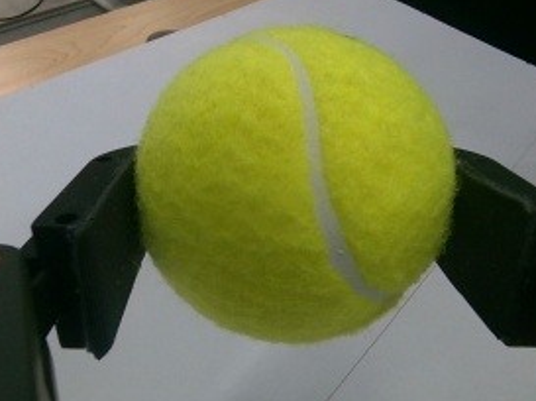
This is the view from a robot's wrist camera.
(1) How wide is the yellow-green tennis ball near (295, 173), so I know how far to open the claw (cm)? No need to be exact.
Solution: About 5 cm, judging by the image.
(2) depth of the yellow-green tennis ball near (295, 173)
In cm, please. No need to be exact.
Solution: It's roughly 6 cm from the lens.
